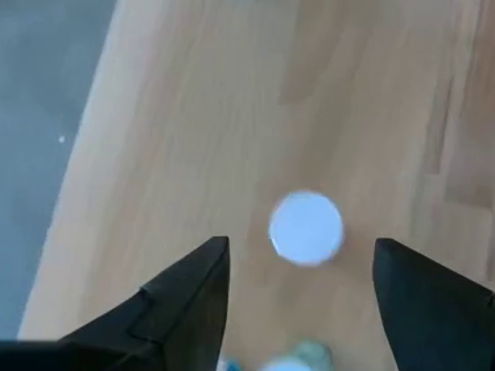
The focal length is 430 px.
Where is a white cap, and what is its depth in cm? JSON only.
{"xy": [308, 227], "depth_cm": 15.7}
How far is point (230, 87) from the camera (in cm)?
24.1
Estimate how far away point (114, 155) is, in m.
0.249
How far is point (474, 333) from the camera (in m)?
0.064
